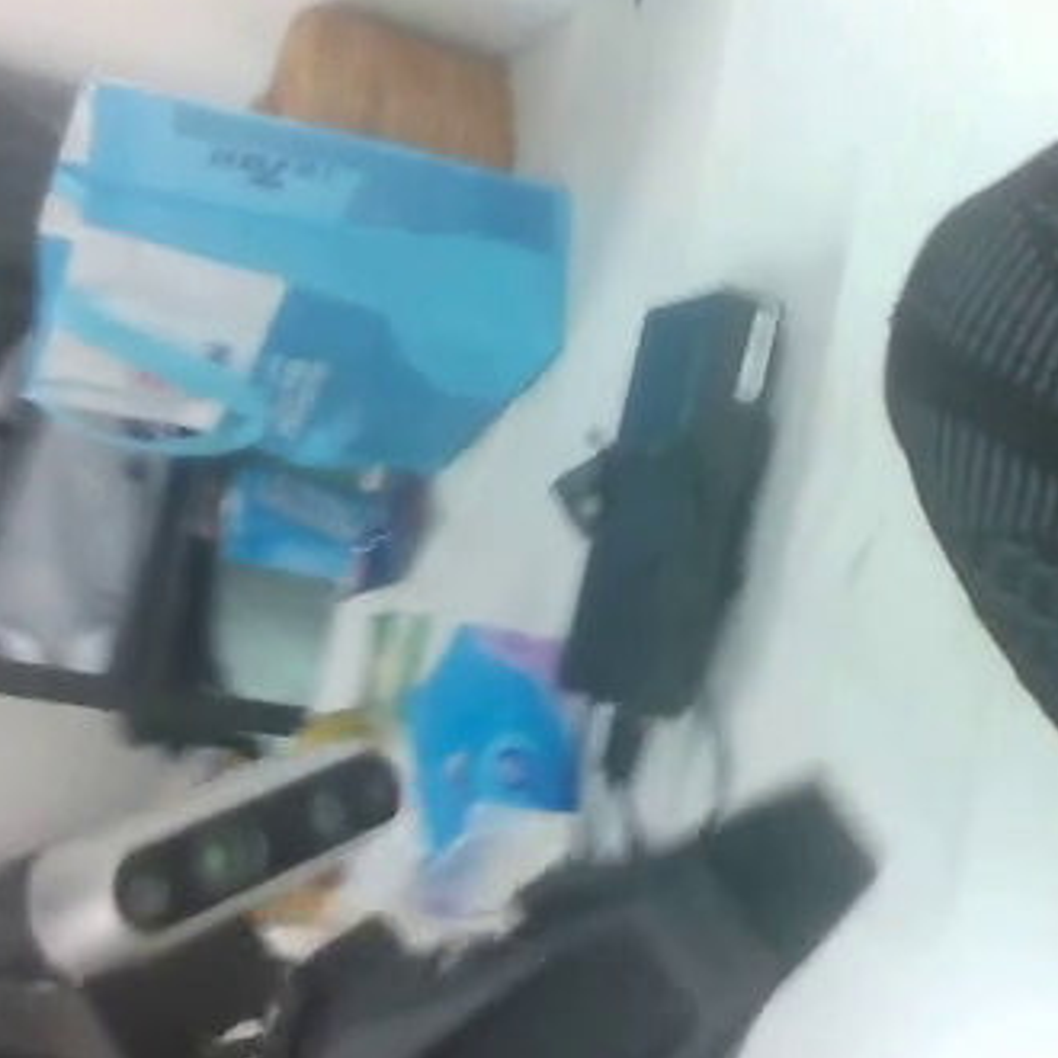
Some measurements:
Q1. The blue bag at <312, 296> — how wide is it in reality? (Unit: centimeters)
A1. 21.3

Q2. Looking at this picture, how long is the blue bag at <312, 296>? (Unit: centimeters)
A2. 31.6

